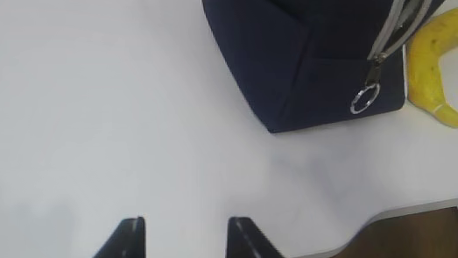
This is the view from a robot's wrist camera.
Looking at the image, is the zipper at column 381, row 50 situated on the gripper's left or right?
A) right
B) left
A) right
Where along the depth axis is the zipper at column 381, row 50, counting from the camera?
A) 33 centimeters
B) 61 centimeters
A) 33 centimeters
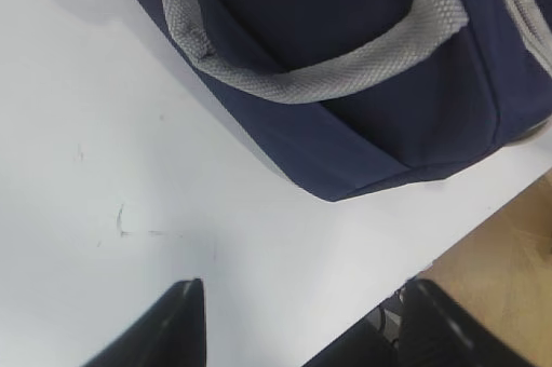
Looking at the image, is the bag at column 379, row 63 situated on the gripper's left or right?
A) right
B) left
A) right
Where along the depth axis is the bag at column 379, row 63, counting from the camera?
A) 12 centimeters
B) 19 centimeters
B) 19 centimeters
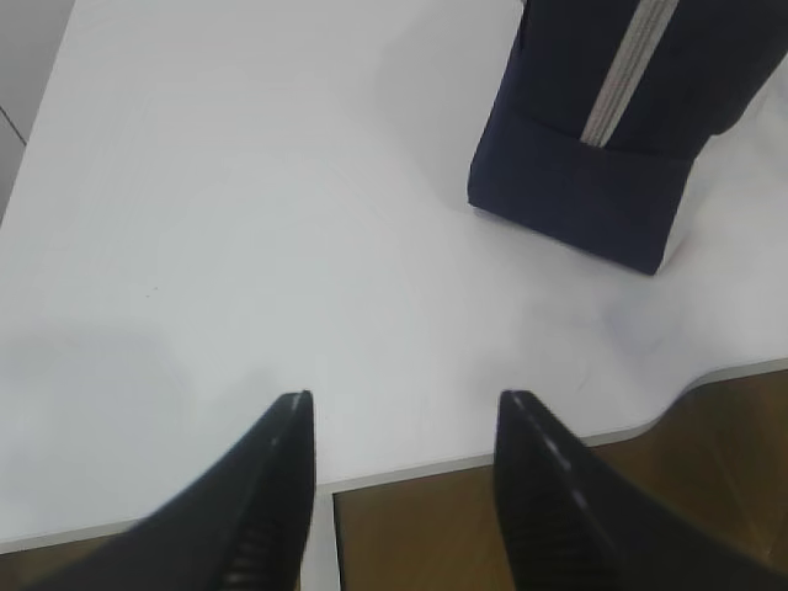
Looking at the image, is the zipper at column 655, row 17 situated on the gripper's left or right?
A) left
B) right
B) right
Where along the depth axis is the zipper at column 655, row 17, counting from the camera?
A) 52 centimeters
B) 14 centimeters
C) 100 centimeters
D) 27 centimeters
D) 27 centimeters
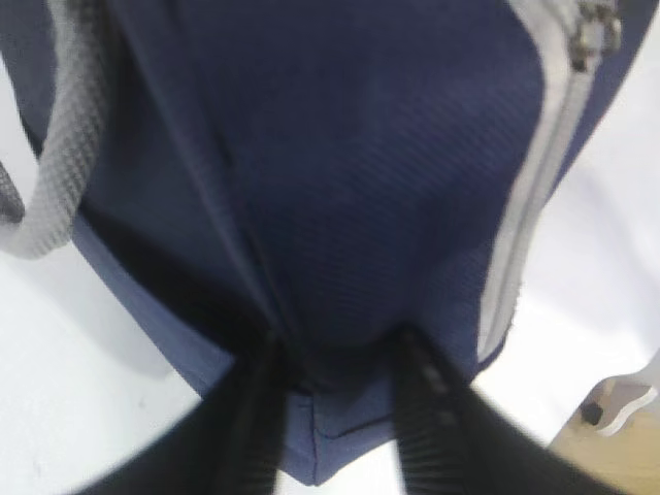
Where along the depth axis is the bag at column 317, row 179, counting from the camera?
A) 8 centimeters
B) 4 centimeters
A) 8 centimeters
